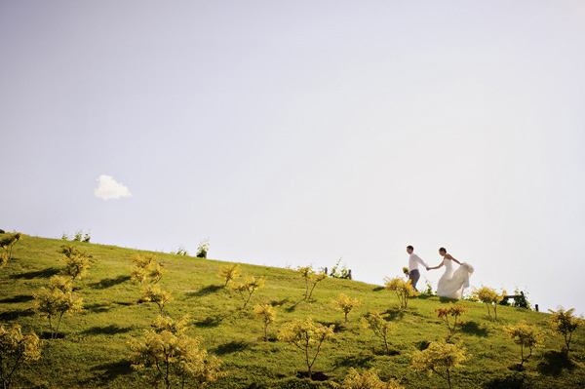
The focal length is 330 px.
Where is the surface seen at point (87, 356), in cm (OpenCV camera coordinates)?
(-905, 714, 1452)

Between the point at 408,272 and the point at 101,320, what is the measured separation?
79.3 ft

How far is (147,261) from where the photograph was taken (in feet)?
84.2

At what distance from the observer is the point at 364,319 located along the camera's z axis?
54.4ft

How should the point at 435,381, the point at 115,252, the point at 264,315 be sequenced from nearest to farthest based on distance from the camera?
the point at 435,381 → the point at 264,315 → the point at 115,252

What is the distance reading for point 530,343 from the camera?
50.5ft

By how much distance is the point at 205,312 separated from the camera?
67.5 ft

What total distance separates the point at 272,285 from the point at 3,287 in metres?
18.6

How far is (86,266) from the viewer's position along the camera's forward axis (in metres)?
22.7

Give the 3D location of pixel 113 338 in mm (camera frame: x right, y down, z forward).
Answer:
(-8857, 7144, 16297)

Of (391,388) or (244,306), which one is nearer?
(391,388)

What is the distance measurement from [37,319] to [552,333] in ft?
90.5

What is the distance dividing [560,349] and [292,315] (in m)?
14.6

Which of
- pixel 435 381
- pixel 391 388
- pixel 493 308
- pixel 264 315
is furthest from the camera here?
pixel 493 308

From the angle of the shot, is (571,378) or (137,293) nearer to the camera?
(571,378)

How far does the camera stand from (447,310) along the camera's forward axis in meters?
19.1

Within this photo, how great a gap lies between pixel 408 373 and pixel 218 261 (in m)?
25.2

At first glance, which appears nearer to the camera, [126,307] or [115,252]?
[126,307]

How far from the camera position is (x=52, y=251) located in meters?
29.6

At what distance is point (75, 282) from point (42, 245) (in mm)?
11488

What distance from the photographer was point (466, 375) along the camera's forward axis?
14.4m

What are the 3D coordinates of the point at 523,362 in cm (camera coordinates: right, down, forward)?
(1093, 795, 1560)

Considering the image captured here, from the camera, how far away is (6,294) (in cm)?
1989
